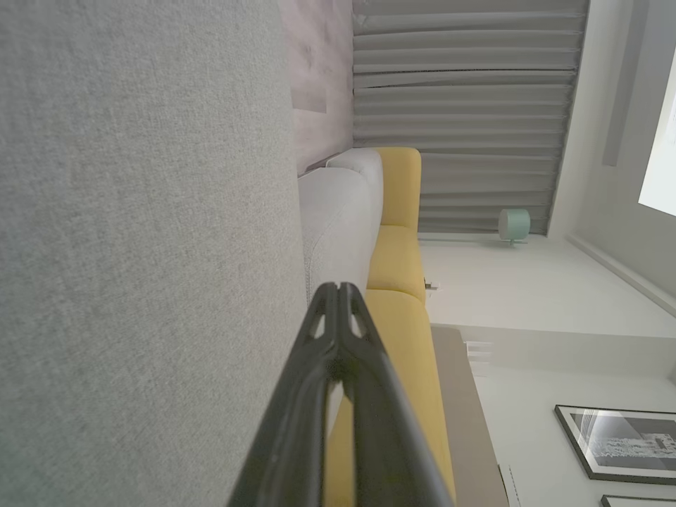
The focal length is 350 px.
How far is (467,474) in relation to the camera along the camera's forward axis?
43.95 inches

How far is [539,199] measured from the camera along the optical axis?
11.550 feet

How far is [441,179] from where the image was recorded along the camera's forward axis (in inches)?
141.55

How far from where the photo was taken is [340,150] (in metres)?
2.812

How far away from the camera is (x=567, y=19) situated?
2.966 meters

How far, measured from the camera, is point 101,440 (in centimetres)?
12.8

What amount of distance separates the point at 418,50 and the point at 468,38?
0.448m

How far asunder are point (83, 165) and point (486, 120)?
12.373ft

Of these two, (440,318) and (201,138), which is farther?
(440,318)

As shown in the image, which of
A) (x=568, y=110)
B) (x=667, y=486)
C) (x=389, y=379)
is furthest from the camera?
(x=568, y=110)

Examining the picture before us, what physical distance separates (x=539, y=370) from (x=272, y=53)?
7.488 feet

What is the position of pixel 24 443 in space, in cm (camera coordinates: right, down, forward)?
(-10.0, 6.0, 10.1)

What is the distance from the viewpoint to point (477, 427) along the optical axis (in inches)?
51.40

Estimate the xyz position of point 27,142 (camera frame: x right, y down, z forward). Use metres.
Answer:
(-0.095, -0.034, 0.102)

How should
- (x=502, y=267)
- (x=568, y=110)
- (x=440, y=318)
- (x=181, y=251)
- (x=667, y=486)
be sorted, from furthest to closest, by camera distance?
1. (x=568, y=110)
2. (x=502, y=267)
3. (x=440, y=318)
4. (x=667, y=486)
5. (x=181, y=251)

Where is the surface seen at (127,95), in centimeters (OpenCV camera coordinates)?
(-8.6, -6.5, 14.0)

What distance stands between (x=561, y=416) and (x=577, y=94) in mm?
2875

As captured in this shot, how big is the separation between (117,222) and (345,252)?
0.747m

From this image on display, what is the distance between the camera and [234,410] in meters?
0.224

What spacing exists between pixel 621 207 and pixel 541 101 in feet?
3.957

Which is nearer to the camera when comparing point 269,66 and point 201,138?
point 201,138

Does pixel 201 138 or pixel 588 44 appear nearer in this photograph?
pixel 201 138

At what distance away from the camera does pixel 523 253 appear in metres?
3.110
